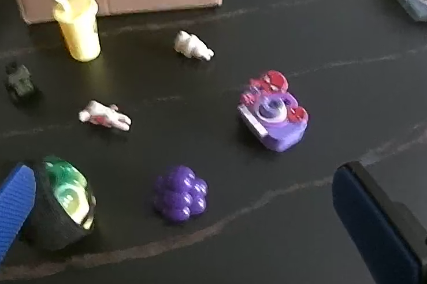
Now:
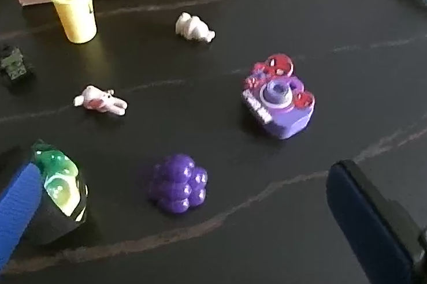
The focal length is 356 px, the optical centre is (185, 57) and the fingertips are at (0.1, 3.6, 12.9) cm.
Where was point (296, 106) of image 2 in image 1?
[290, 120]
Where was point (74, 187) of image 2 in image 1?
[83, 196]
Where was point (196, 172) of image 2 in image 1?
[196, 182]
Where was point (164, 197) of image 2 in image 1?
[167, 206]
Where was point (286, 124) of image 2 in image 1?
[281, 138]
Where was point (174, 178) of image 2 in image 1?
[176, 188]
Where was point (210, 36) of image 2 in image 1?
[209, 54]
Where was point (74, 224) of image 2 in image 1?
[83, 232]
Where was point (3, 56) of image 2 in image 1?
[10, 72]
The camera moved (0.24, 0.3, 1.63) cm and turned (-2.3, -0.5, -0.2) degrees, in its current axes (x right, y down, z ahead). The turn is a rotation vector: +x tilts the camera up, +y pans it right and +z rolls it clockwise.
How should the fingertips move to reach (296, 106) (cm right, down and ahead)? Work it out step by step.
Match in image 1: (290, 120)
Lens distortion: small
Without the rotation = (290, 120) rotated by (2.3, 0.5, 0.2) degrees = (293, 106)
Shift in x = 293 − 296 = -3 px, too small to triangulate
Estimated depth ≈ 25.1 cm
Right of the camera ≈ 8.2 cm
Down from the camera ≈ 3.6 cm
From the fingertips = (right, down, depth) − fingertips = (8.2, 3.6, 25.1) − (0.1, 3.6, 12.9) = (8.1, 0.0, 12.2) cm
Would closing now pinch that exact spot? no
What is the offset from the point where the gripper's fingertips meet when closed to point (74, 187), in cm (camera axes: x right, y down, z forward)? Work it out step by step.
Match in image 1: (83, 196)
Lens distortion: noticeable, but triangulation still works here
Without the rotation = (83, 196) rotated by (2.3, 0.5, 0.2) degrees = (87, 179)
Shift in x = 87 − 74 = 13 px
Pixels from centre = 87 − 185 = -98 px
Depth = (focal length × move right − pixels from centre × move ahead) / shift = (356 × 0.24 − (-98) × 1.63) / 13 = (85.44 − (-159.74)) / 13 = 245.18 / 13 = 18.9 cm
Right of the camera ≈ -6.4 cm
Down from the camera ≈ 7.5 cm
From the fingertips = (right, down, depth) − fingertips = (-6.4, 7.5, 18.9) − (0.1, 3.6, 12.9) = (-6.5, 3.9, 6.0) cm
Would closing now pinch that exact spot? no
